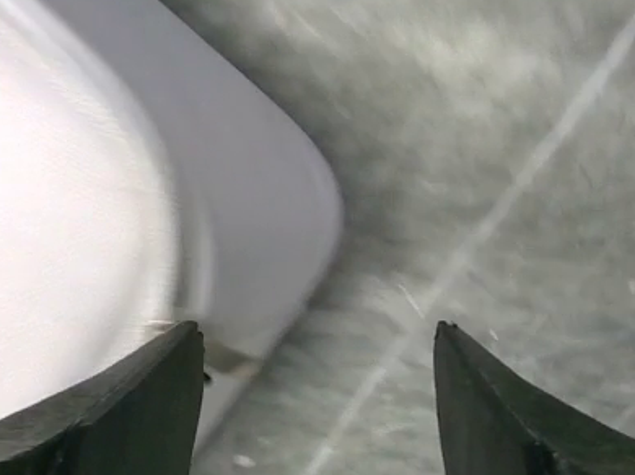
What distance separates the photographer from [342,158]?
233 mm

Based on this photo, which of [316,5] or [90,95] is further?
[316,5]

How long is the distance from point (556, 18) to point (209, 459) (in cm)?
22.2

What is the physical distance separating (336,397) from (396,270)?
0.190ft

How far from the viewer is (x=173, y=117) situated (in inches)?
6.64

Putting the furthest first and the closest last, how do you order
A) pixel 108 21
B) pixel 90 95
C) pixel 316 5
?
pixel 316 5 → pixel 108 21 → pixel 90 95

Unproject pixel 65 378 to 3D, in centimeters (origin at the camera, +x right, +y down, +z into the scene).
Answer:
(-7.0, 4.0, 18.0)

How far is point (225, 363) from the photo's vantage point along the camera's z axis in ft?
0.66

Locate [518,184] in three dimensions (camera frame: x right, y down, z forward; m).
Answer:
(0.066, -0.017, 0.209)

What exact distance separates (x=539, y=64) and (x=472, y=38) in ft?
0.08

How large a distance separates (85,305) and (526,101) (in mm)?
147

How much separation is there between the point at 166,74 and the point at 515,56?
10.8 centimetres

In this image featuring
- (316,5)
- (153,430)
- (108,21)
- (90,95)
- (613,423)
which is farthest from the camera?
(316,5)

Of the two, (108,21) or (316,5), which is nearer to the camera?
(108,21)

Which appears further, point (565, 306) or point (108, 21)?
point (565, 306)

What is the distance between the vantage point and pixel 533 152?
8.09 inches

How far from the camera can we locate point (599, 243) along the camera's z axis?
0.658ft

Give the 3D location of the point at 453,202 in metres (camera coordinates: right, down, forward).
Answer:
(0.047, -0.012, 0.219)

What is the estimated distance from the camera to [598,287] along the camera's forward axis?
20.3cm

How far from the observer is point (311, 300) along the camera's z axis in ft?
0.81

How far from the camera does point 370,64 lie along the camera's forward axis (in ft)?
0.73

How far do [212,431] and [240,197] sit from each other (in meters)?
0.14

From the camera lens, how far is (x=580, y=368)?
0.685 feet
